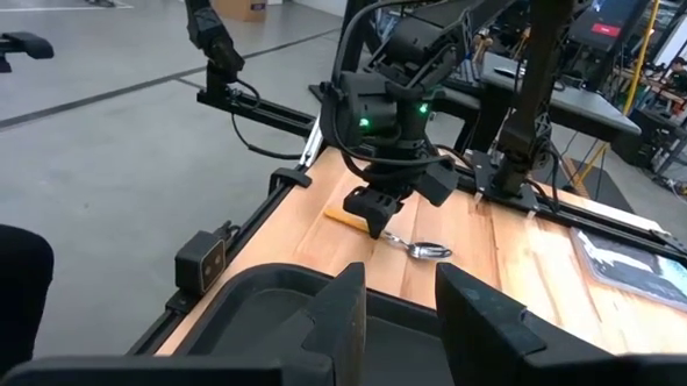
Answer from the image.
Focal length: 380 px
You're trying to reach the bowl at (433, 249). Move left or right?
That's right.
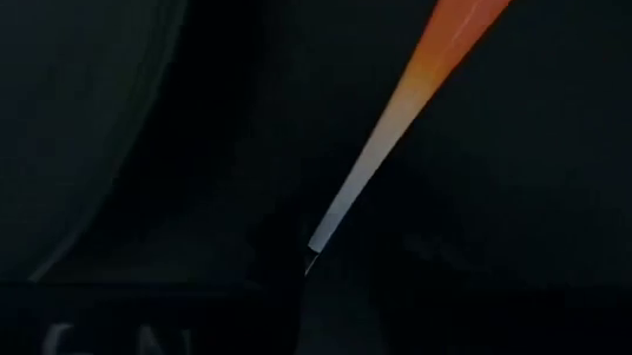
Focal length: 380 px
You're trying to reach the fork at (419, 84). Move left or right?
That's right.
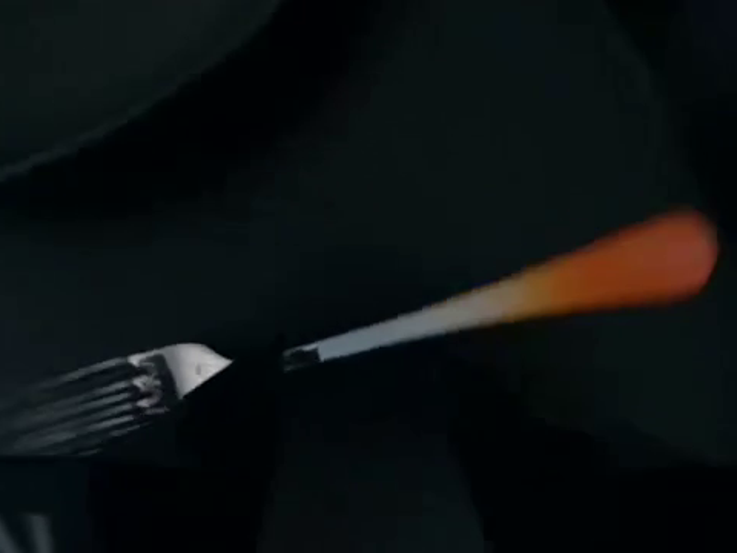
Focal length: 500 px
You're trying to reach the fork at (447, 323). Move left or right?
That's right.
